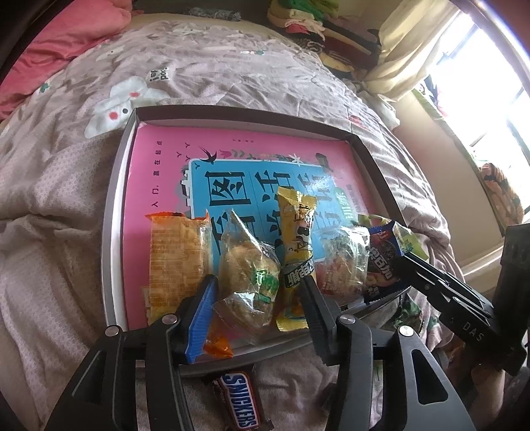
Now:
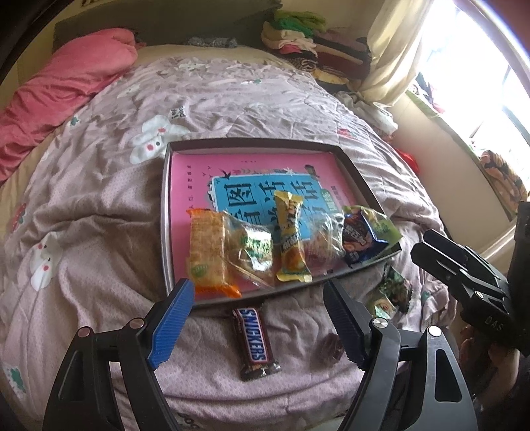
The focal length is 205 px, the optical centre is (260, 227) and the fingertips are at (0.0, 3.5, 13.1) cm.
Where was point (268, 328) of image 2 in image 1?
[261, 387]
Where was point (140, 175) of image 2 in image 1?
[92, 154]
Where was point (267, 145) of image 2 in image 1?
[269, 121]
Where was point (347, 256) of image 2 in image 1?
[365, 291]
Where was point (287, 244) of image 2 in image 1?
[295, 276]
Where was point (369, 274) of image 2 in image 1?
[386, 306]
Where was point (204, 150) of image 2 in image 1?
[183, 121]
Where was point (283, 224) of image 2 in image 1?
[290, 243]
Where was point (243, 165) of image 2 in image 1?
[236, 145]
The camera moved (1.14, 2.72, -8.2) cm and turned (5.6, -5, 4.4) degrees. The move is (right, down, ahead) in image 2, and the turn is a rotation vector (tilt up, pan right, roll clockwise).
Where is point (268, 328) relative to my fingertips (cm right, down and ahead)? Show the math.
In image 1: (261, 387)
Lens distortion: too large to triangulate
Depth ≈ 18.7 cm
Right of the camera ≈ 0.8 cm
Down from the camera ≈ 10.1 cm
Offset = (right, down, depth) − fingertips = (0.8, 10.1, 18.7) − (0.0, 3.5, 13.1) = (0.8, 6.6, 5.6) cm
Between the fingers? no
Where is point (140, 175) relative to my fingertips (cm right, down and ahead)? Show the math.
In image 1: (92, 154)
Lens distortion: too large to triangulate
Depth ≈ 23.0 cm
Right of the camera ≈ -15.8 cm
Down from the camera ≈ -6.8 cm
Offset = (right, down, depth) − fingertips = (-15.8, -6.8, 23.0) − (0.0, 3.5, 13.1) = (-15.8, -10.3, 9.9) cm
Between the fingers? no
